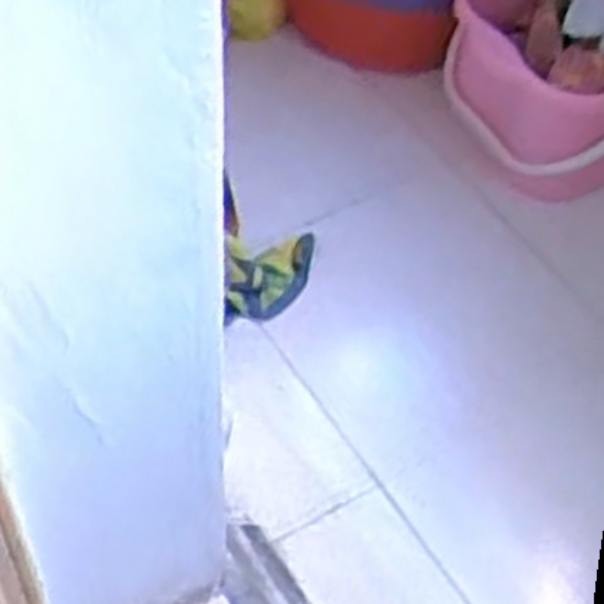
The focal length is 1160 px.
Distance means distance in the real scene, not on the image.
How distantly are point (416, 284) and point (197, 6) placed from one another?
95.2 cm

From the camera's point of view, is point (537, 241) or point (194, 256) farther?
point (537, 241)

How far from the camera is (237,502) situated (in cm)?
137.5

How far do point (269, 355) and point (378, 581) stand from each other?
0.336 metres

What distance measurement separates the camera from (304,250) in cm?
156.2

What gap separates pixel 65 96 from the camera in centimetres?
64.2

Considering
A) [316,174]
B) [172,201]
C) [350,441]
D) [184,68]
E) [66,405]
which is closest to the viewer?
[184,68]

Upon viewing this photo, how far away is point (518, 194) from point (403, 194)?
173 mm

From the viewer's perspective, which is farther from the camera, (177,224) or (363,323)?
(363,323)

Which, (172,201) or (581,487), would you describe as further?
(581,487)

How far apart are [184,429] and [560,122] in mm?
848

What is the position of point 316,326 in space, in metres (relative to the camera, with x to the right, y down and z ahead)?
(0.019, 0.033, 1.553)

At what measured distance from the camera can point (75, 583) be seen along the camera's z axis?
1.051m

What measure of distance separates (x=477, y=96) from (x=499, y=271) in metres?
0.256

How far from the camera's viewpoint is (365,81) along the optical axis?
1839mm

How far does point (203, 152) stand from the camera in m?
0.727

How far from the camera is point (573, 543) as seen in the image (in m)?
1.522

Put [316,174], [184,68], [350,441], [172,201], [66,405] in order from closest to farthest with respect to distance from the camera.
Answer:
[184,68], [172,201], [66,405], [350,441], [316,174]

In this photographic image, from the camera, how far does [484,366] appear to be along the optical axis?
4.981 feet

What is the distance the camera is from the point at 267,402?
1.456 meters

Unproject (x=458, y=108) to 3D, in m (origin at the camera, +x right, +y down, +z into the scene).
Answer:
(0.222, -0.276, 1.669)

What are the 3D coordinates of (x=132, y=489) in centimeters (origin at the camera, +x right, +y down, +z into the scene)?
(-14.8, 16.5, 100.4)

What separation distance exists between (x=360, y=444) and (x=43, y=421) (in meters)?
0.688
